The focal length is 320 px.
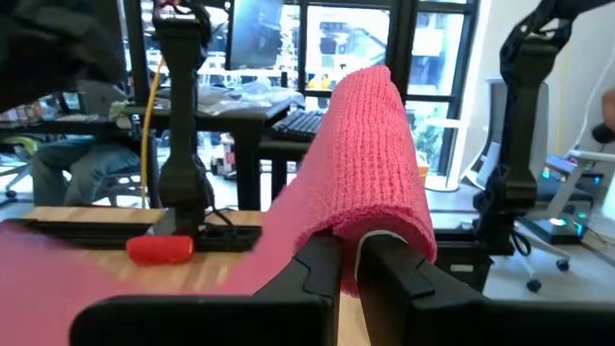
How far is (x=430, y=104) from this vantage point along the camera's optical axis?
11.655 ft

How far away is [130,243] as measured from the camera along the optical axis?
582 mm

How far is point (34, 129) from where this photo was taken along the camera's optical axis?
1.947 metres

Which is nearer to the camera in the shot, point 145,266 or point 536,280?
point 145,266

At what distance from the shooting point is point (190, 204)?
0.598 m

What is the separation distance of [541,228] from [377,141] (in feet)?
9.044

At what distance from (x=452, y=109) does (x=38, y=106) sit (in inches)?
145.06

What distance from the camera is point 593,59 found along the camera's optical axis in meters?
2.511

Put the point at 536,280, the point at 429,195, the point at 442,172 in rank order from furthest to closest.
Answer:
the point at 442,172 → the point at 429,195 → the point at 536,280

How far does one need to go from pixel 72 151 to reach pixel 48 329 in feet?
8.001

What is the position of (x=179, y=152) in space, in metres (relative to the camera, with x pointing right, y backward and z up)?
(-0.228, -0.577, 0.036)

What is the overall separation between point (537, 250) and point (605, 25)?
1.795 metres

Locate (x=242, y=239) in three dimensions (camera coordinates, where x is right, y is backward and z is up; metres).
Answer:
(-0.131, -0.648, -0.134)

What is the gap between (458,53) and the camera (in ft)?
11.184

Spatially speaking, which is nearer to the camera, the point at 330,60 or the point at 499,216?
the point at 499,216

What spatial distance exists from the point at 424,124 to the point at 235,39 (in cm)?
296.8

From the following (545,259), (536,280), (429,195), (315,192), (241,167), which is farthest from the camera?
(429,195)

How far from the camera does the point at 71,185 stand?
2.295 m

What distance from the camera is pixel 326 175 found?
0.357ft

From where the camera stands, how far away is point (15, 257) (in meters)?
0.594

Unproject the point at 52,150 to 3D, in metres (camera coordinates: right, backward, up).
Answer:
(-1.903, -2.399, 0.168)

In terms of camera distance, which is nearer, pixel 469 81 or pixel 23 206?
pixel 23 206

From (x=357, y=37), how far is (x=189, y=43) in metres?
3.198
